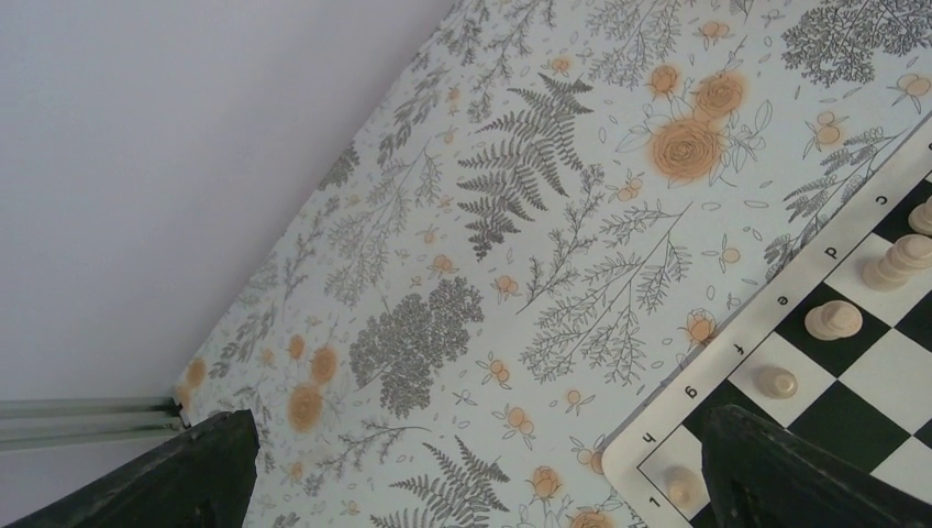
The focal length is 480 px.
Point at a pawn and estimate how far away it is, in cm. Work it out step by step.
Position in the image: (833, 319)
Endpoints: (829, 301), (837, 338)
Apparent span = √((837 - 829)² + (338 - 301)²) = 38 px
True span ≈ 1.7 cm
Distance from the camera = focal length · true span / apparent span = 480 · 1.7 / 38 = 21.5 cm
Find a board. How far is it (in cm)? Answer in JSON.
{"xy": [858, 406], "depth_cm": 24.4}
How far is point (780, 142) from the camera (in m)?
0.290
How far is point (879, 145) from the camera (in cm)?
26.6
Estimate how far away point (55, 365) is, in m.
0.415
